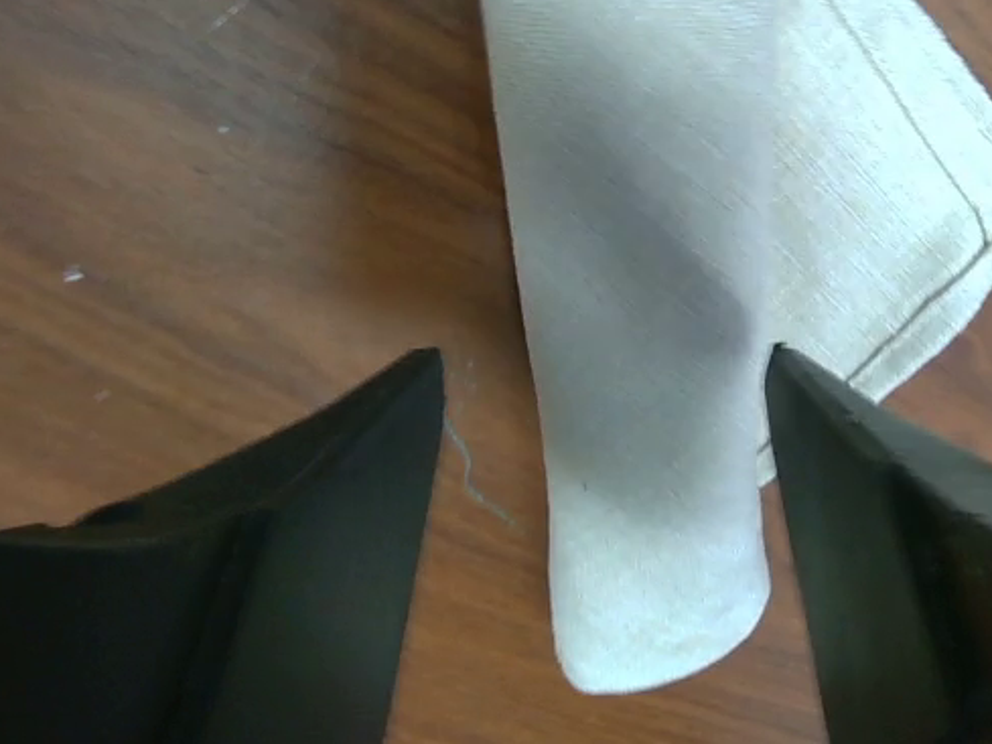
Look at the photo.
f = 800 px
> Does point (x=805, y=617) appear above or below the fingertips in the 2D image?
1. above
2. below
2
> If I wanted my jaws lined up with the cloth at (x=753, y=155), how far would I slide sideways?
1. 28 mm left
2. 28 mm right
2
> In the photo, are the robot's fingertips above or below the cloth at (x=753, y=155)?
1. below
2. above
1
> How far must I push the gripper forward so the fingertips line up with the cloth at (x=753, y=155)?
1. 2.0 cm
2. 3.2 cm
2
